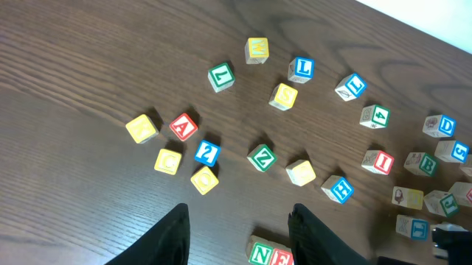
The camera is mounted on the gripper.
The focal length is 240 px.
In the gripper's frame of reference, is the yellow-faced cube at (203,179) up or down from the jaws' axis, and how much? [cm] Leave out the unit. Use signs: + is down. 13.5
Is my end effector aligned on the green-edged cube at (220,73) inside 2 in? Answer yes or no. yes
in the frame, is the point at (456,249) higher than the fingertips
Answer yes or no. no
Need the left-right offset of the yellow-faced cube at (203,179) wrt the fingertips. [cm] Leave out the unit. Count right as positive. -4.7
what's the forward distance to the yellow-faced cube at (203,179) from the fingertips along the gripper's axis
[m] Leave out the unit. 0.201
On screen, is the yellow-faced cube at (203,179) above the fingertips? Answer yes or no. yes
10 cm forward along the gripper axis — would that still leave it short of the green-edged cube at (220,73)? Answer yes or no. yes
